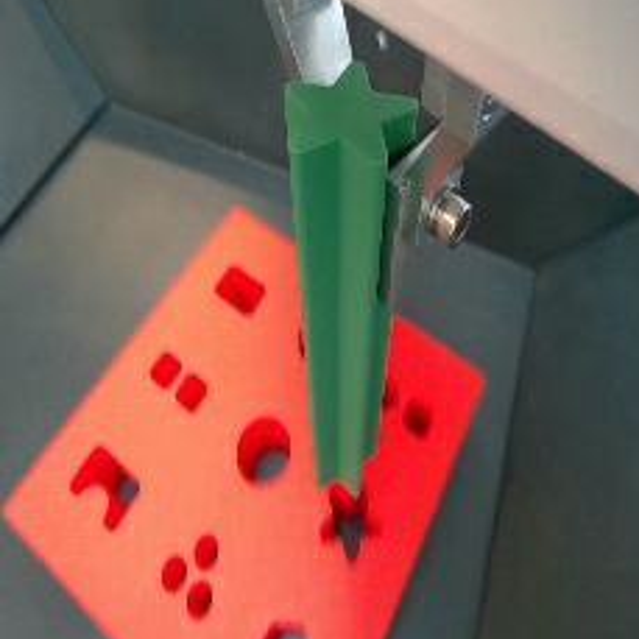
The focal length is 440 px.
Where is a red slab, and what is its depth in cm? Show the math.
Location: (149, 506)
Edges: (101, 379), (402, 590)
Apparent size = √((402 − 101)² + (590 − 379)²) = 368 px
Physical size ≈ 23.0 cm
Distance from the camera = focal length × physical size ÷ apparent size = 440 × 23.0 ÷ 368 = 27.5 cm
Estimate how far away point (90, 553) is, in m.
0.260
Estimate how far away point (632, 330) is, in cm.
30.4
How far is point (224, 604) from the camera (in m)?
0.250
